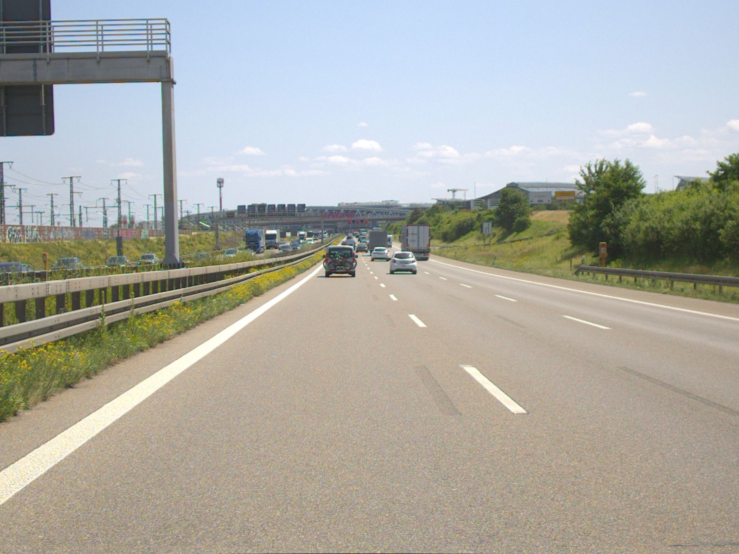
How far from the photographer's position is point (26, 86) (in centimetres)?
4863

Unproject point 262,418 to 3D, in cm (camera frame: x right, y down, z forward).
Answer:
(-101, 132, 1483)

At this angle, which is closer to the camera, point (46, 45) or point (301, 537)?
point (301, 537)

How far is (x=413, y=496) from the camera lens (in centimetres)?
1024

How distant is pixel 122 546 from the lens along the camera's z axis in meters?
8.32

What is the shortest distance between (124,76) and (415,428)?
35.1 m

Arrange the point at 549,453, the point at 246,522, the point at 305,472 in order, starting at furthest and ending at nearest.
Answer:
the point at 549,453 → the point at 305,472 → the point at 246,522

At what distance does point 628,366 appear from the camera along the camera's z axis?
867 inches

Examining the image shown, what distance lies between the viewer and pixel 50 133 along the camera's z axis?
4878 centimetres

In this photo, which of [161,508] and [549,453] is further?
[549,453]

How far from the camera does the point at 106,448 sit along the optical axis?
486 inches

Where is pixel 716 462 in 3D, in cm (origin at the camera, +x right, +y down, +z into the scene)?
(260, 138, 1193)

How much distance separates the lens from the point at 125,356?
20.9 metres

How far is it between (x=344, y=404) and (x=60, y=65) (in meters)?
33.5

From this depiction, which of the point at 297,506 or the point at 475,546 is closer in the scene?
the point at 475,546

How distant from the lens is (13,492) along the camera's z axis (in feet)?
33.2

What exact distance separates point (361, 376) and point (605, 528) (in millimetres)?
11001

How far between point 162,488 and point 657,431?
5.25 m

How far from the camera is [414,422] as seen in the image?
1454cm

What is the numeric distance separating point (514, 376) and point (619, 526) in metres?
10.9

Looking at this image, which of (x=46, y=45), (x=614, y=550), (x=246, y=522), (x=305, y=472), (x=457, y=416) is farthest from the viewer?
(x=46, y=45)

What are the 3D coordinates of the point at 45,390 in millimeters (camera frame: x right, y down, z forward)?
(-3115, 1083, 15198)

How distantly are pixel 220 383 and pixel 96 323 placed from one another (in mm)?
3888
